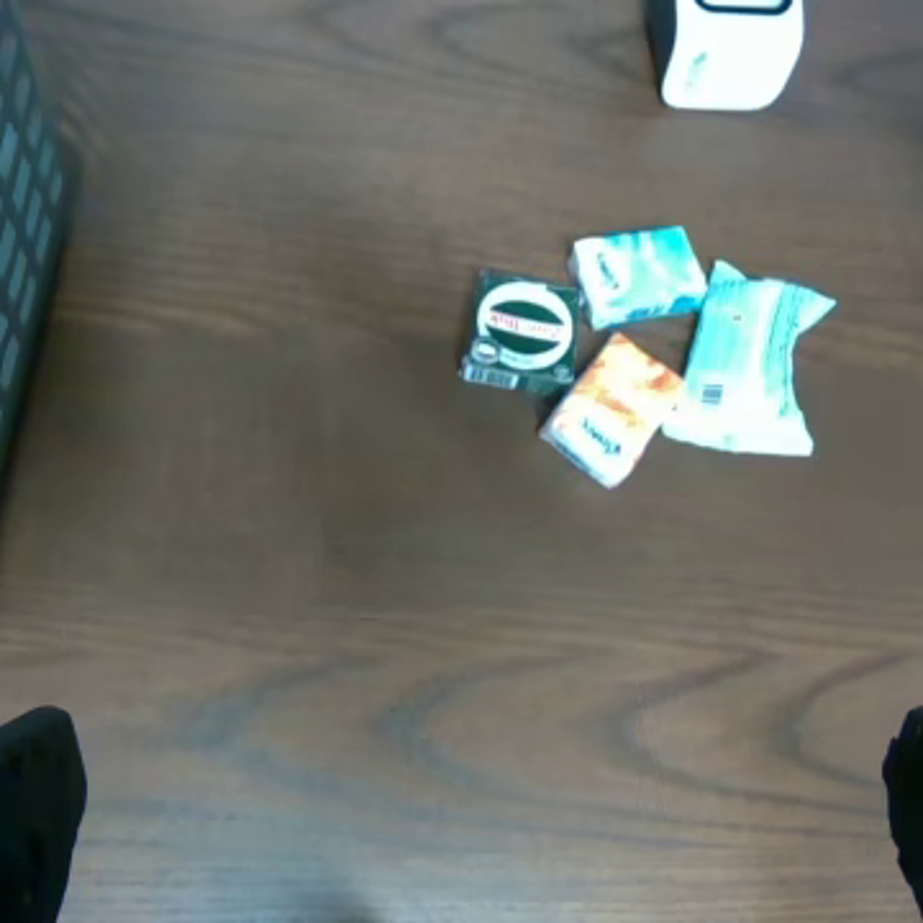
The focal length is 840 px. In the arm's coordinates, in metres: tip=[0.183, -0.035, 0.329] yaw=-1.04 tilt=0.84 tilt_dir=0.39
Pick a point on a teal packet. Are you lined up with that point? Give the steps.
Teal packet: at (526, 321)
Where the gripper would land, going straight down: (372, 779)
Error right in the image: about 0.074 m
Error up in the image: about 0.247 m
Image right, in the arm's axes = (cos(yaw), sin(yaw)) = (cos(-1.04), sin(-1.04)) = (0.506, -0.862)
Image up, in the arm's axes = (-sin(yaw), cos(yaw)) = (0.862, 0.506)
Move = error right * image right + error up * image up = 0.074 * (0.506, -0.862) + 0.247 * (0.862, 0.506) = (0.250, 0.061) m
Goal = tip + move = (0.183, -0.035) + (0.250, 0.061) = (0.433, 0.026) m
Length of the move = sqrt(0.250^2 + 0.061^2) = 0.257 m
Lined up (within 0.02 m)? 0.257 >= 0.02, so no
